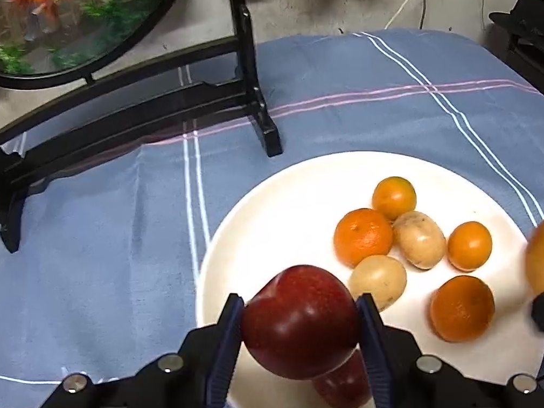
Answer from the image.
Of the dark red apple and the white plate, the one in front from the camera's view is the dark red apple.
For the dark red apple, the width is 3.9cm.
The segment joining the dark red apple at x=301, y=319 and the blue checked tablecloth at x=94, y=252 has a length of 25.8cm.
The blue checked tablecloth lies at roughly 26.9cm from the camera.
